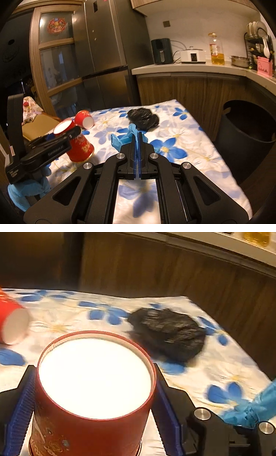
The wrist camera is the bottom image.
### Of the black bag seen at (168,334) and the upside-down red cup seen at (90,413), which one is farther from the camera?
black bag

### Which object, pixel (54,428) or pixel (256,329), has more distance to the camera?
pixel (256,329)

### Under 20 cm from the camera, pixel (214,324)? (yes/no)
No.

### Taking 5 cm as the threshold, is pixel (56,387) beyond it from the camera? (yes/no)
Yes.

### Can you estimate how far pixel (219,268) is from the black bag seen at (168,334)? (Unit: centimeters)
62.6

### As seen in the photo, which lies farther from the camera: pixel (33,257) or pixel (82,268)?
pixel (82,268)

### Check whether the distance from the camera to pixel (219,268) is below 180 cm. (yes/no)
Yes.

